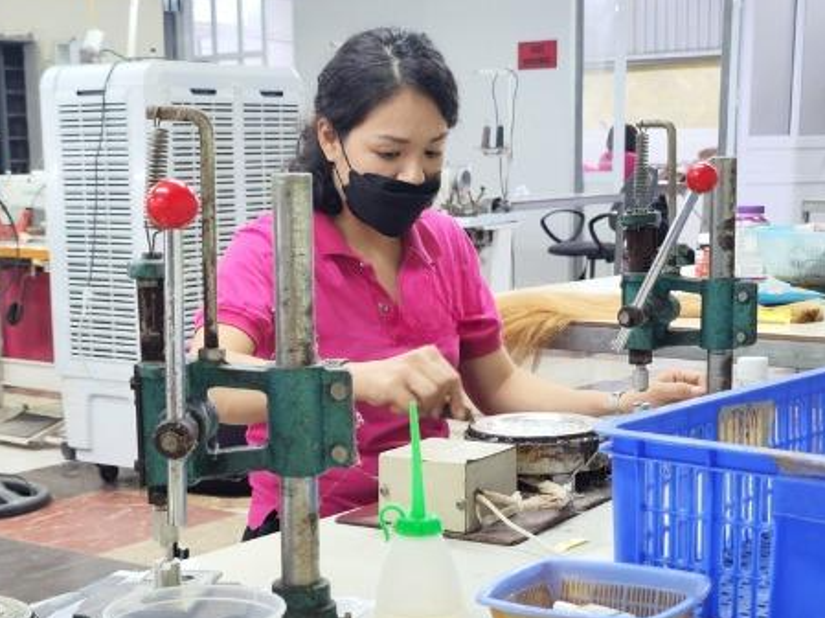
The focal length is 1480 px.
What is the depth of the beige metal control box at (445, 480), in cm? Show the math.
Edge pixels: (378, 486), (517, 486)
Physical size: about 20.1 cm
Size in pixels = 517 - 378 = 139 px
Distance from the camera = focal length * physical size / size in pixels = 1480 * 20.1 / 139 = 214.0 cm
